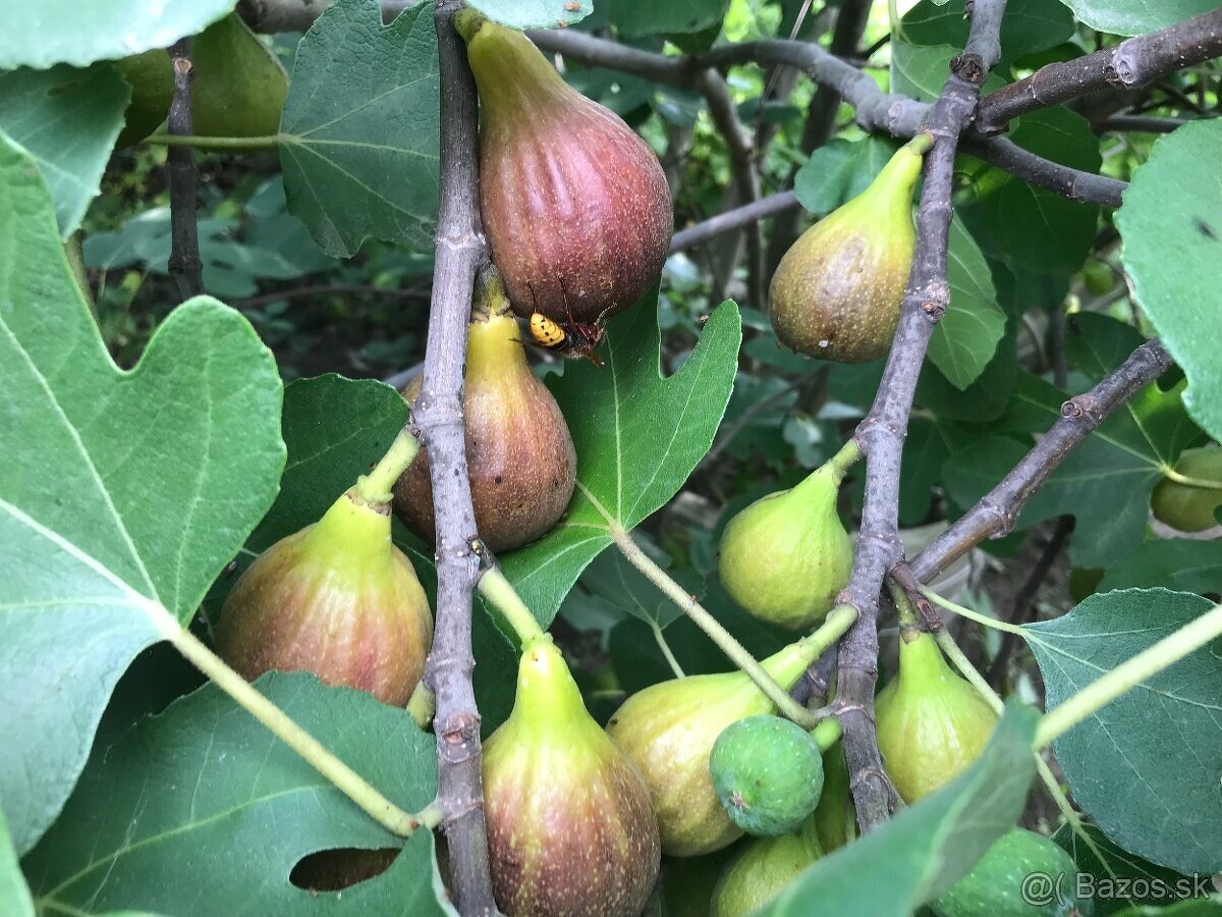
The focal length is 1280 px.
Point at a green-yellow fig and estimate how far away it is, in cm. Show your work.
Pixel: (851, 269)
Edges: (806, 353), (923, 137)
Apparent span = √((923 - 806)² + (353 - 137)²) = 246 px
Physical span ≈ 6.3 cm
Depth = focal length · physical span / apparent span = 1280 · 6.3 / 246 = 32.8 cm
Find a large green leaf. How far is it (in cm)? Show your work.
Pixel: (627, 441)
Edges: (530, 605), (725, 302)
Apparent span = √((725 - 530)² + (605 - 302)²) = 360 px
Physical span ≈ 8.6 cm
Depth = focal length · physical span / apparent span = 1280 · 8.6 / 360 = 30.6 cm
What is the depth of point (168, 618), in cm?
24.2
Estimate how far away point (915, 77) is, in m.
0.40
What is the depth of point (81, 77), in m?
0.25
